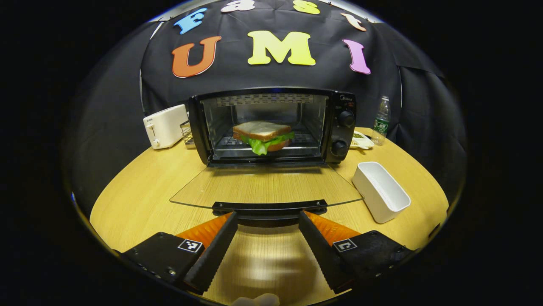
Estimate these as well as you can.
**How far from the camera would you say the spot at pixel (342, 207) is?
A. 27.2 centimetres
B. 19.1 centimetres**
B. 19.1 centimetres

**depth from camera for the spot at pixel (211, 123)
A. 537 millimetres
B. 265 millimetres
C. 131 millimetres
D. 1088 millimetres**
B. 265 millimetres

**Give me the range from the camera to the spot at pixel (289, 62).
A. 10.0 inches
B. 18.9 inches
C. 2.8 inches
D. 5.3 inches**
B. 18.9 inches

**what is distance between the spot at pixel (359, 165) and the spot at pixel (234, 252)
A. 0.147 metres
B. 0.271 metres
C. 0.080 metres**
B. 0.271 metres

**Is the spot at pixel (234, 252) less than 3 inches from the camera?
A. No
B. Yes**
A. No

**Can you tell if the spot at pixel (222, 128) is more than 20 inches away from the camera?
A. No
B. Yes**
A. No

